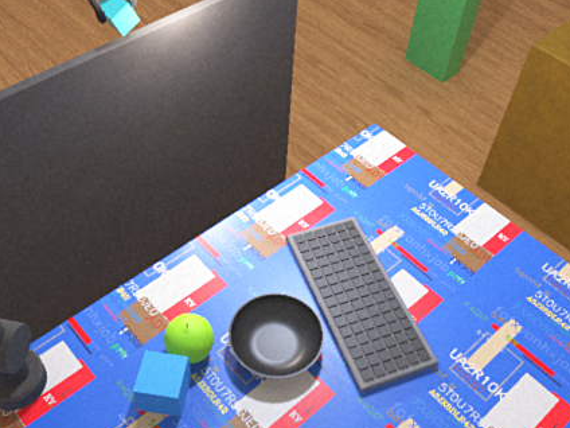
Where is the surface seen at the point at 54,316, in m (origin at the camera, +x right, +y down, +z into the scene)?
(-0.501, 0.224, 1.438)

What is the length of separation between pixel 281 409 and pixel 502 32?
2.162 meters

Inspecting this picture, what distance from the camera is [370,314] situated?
1.045 m

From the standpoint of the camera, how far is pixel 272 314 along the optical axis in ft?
3.434

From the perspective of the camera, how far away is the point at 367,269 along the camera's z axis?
1099 millimetres

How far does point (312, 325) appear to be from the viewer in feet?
3.365

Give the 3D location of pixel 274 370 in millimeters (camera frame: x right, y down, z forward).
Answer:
(-15, 232, 985)

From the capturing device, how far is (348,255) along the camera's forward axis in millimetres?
1120

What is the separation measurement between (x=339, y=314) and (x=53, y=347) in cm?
44.1

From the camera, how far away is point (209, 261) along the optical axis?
1.115m

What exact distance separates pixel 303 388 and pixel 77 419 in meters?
0.324

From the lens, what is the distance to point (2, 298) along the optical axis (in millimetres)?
1286

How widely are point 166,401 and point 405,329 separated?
1.243 feet

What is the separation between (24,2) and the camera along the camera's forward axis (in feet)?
8.716
